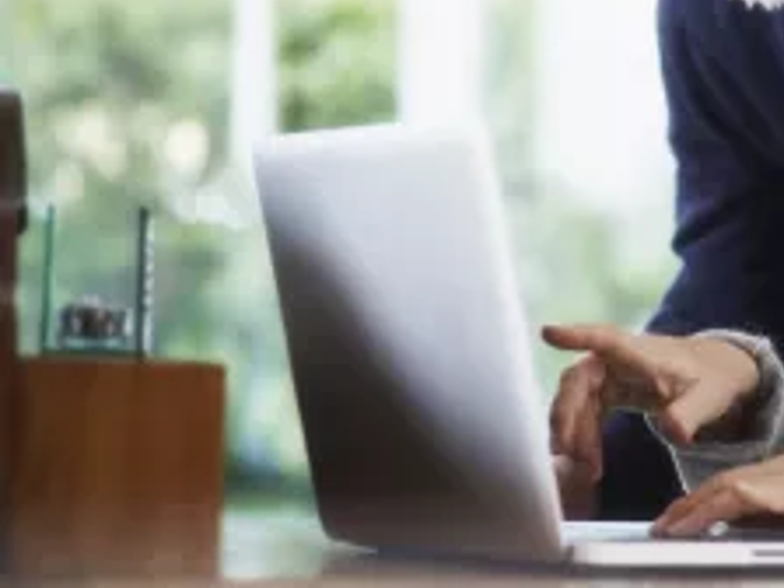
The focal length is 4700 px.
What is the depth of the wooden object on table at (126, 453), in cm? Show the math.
Edge pixels: (12, 466), (224, 466)
True size ≈ 14.0 cm
Apparent size = 224 - 12 = 212 px
Depth = focal length · true size / apparent size = 4700 · 14.0 / 212 = 310.4 cm
